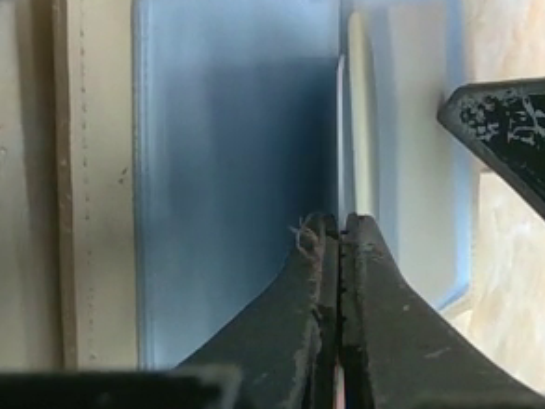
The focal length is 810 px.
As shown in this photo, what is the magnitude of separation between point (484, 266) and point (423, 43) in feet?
0.330

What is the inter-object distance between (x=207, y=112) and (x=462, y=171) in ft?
0.375

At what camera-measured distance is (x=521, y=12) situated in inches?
11.22

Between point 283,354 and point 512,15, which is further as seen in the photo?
point 512,15

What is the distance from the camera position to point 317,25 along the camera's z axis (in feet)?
0.582

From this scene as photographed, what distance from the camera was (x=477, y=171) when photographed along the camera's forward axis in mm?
264

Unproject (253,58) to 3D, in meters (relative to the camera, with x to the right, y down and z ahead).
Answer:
(-0.004, -0.030, 0.164)

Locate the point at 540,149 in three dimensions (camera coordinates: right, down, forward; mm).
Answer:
(70, -14, 206)

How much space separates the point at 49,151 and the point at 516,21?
20.1 cm

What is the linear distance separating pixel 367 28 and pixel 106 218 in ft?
0.274

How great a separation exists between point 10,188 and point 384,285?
6.1 cm

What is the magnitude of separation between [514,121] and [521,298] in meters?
0.127

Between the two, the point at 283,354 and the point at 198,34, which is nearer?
the point at 283,354

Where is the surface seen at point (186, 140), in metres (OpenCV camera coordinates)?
(-0.016, -0.012, 0.153)

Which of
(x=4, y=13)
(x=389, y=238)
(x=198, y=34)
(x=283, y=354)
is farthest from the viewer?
(x=389, y=238)

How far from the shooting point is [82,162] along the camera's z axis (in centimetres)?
13.5

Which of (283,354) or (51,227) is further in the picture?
(51,227)

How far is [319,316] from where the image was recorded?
0.098 m

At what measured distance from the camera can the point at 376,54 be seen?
0.195 meters

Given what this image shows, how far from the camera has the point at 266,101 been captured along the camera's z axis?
0.554 feet

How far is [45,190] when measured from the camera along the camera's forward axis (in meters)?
0.134

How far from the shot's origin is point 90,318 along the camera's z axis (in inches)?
5.56

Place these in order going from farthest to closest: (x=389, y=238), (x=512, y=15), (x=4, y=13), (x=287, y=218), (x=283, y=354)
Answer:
(x=512, y=15) → (x=389, y=238) → (x=287, y=218) → (x=4, y=13) → (x=283, y=354)
